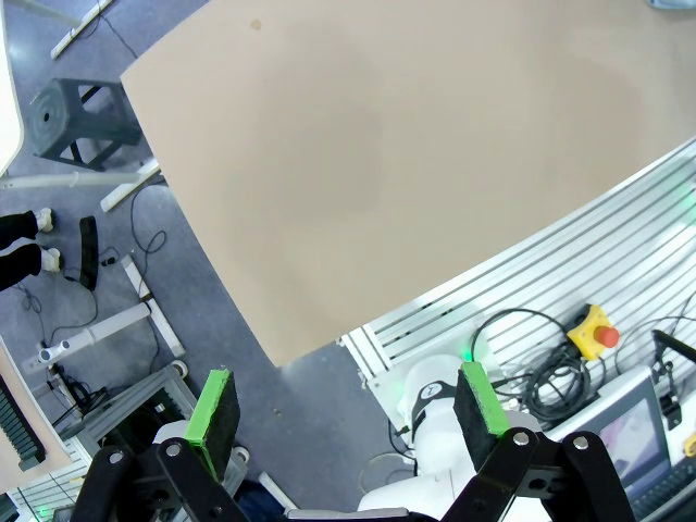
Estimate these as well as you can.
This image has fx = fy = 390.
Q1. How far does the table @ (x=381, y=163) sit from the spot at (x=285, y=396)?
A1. 1.339 m

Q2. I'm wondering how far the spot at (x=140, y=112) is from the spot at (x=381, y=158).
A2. 0.422 m

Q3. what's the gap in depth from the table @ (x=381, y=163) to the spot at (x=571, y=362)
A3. 0.111 m

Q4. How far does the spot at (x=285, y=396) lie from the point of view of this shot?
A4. 1.643 m

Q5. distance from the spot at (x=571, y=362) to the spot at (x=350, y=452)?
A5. 1.259 m

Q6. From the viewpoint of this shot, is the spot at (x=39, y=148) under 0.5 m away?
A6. nope

